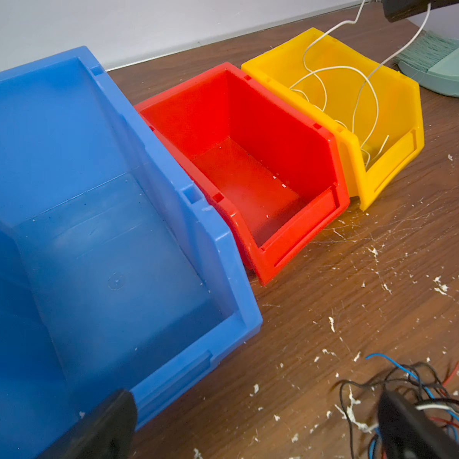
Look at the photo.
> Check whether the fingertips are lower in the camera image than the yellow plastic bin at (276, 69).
Yep.
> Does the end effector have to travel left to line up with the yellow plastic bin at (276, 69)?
Nope.
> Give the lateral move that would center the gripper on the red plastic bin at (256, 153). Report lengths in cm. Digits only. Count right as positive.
0.4
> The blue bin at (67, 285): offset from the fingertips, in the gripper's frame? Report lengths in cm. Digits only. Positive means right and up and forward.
(-16.8, -4.5, 13.2)
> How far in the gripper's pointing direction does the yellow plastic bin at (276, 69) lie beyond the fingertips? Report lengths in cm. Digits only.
28.8
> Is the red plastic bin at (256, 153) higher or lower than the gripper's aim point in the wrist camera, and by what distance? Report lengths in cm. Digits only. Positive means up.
4.4
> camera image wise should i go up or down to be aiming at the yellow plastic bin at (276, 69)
up
